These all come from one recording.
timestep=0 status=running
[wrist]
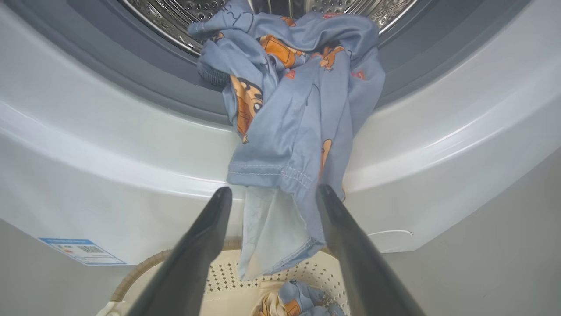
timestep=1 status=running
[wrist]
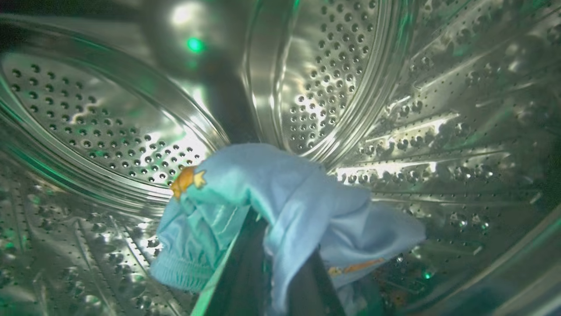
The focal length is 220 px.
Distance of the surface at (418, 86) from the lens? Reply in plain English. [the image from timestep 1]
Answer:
The surface at (418, 86) lies at roughly 242 mm from the camera.
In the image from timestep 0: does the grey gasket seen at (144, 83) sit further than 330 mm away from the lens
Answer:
no
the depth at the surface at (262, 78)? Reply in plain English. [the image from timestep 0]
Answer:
Looking through the camera, the surface at (262, 78) is about 148 mm away.
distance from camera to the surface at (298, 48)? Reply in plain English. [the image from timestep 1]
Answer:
The surface at (298, 48) appears at a camera distance of 259 mm.
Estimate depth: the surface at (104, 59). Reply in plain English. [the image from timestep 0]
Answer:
The distance from the camera to the surface at (104, 59) is 137 mm.
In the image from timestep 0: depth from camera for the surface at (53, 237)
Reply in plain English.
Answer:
From where the picture was taken, the surface at (53, 237) is about 252 mm away.
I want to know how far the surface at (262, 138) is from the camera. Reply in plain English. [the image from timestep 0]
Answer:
Along the camera's viewing axis, the surface at (262, 138) is 150 mm out.
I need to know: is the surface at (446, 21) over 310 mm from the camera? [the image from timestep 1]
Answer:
no
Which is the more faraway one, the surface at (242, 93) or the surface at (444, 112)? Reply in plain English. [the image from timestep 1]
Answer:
Looking at the surface at (242, 93) and the surface at (444, 112), the one further back is the surface at (242, 93).
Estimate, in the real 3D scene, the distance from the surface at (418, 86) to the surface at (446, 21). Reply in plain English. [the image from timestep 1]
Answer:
The Euclidean distance from the surface at (418, 86) to the surface at (446, 21) measures 67 mm.
